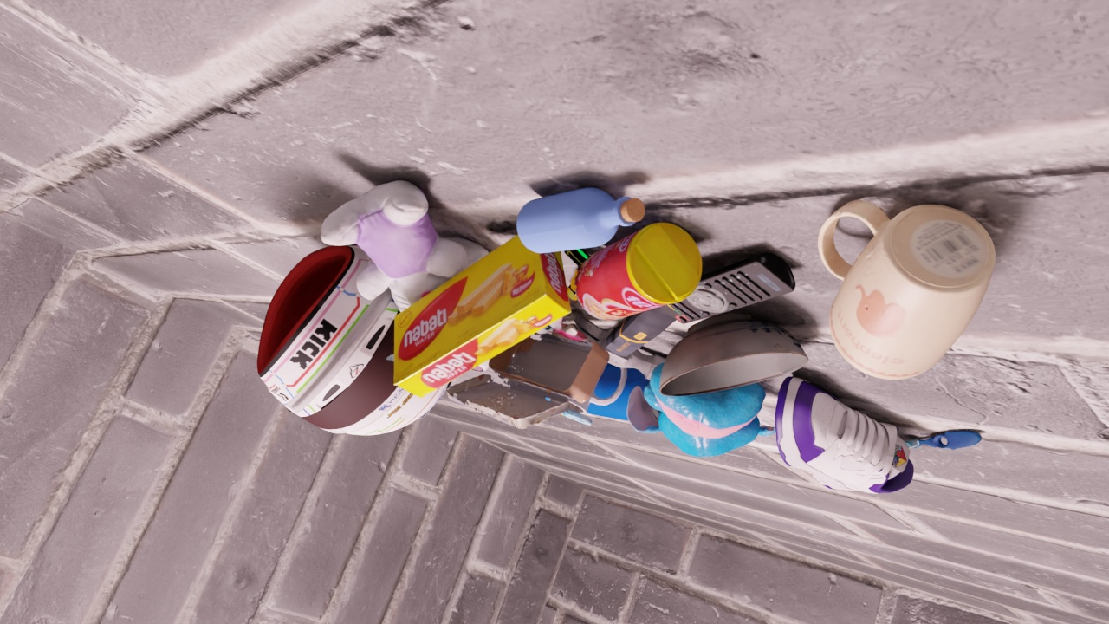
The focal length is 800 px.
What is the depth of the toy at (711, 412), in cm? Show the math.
Edge pixels: (649, 406), (765, 430)
Physical size across the line of sight ~ 14.4 cm
Size in the image = sqrt((765 - 649)**2 + (430 - 406)**2) = 118 px
Distance from the camera = focal length * physical size / size in the image = 800 * 14.4 / 118 = 97.6 cm
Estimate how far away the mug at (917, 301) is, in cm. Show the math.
Edge pixels: (906, 209), (906, 379)
Physical size across the line of sight ~ 11.1 cm
Size in the image = 379 - 209 = 170 px
Distance from the camera = focal length * physical size / size in the image = 800 * 11.1 / 170 = 52.2 cm
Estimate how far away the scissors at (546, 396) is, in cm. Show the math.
Edge pixels: (513, 388), (592, 424)
Physical size across the line of sight ~ 11.9 cm
Size in the image = sqrt((592 - 513)**2 + (424 - 388)**2) = 87 px
Distance from the camera = focal length * physical size / size in the image = 800 * 11.9 / 87 = 109.4 cm
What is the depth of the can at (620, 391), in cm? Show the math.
Edge pixels: (630, 367), (603, 418)
Physical size across the line of sight ~ 8.3 cm
Size in the image = sqrt((630 - 603)**2 + (418 - 367)**2) = 58 px
Distance from the camera = focal length * physical size / size in the image = 800 * 8.3 / 58 = 114.5 cm
